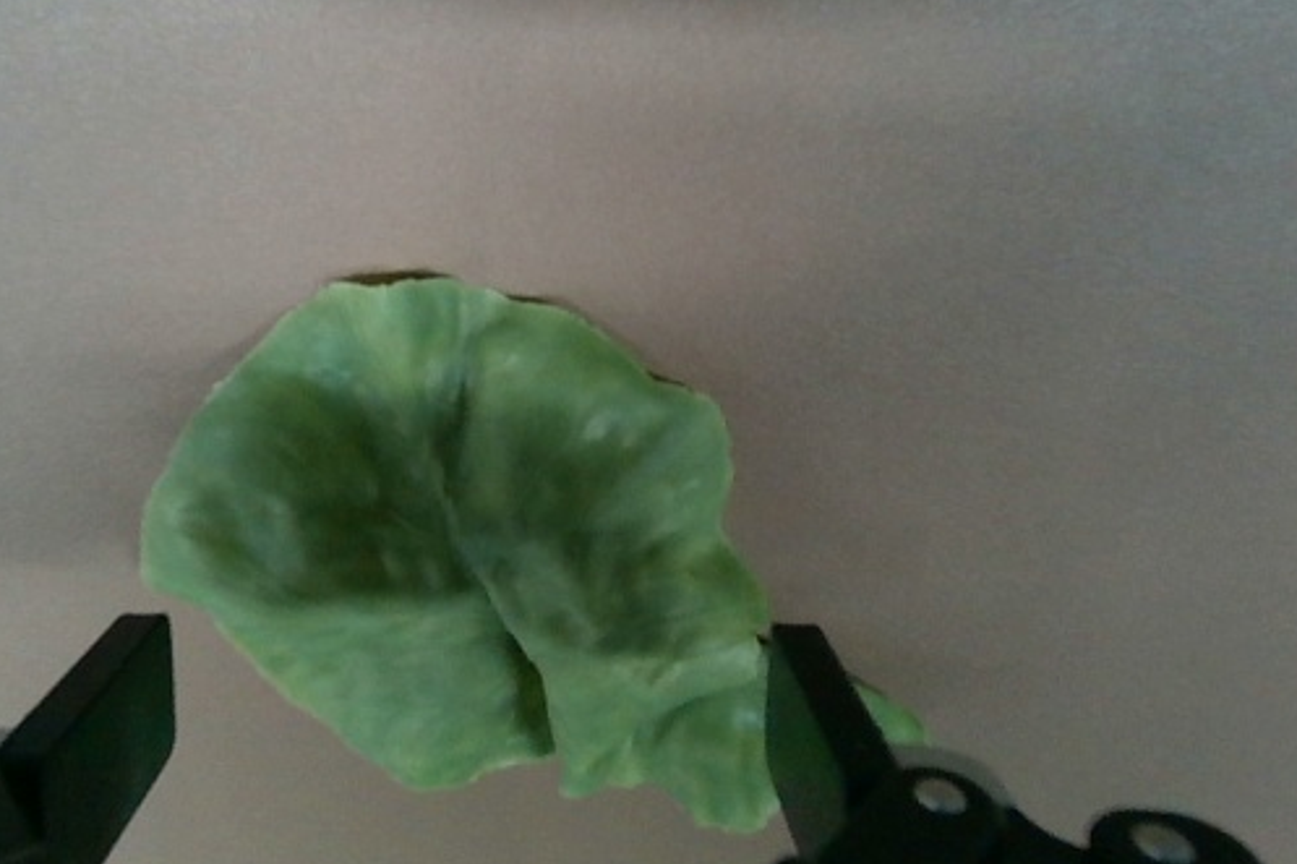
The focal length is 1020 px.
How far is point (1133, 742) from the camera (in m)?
0.20
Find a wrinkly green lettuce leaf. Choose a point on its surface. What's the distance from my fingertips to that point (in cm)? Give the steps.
Where the fingertips would meet: at (471, 673), depth ≈ 16.4 cm
Wrinkly green lettuce leaf: at (437, 507), depth ≈ 16.5 cm
Ahead = object depth − fingertip depth = 16.5 − 16.4 = 0.1 cm
Right of the fingertips ≈ -0.6 cm
Down from the fingertips ≈ -2.7 cm
Straight-line distance = √(ahead² + right² + down²) = √(0.1² + (-0.6)² + (-2.7)²) = 2.8 cm
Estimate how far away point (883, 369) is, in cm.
16.8
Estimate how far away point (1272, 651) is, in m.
0.19
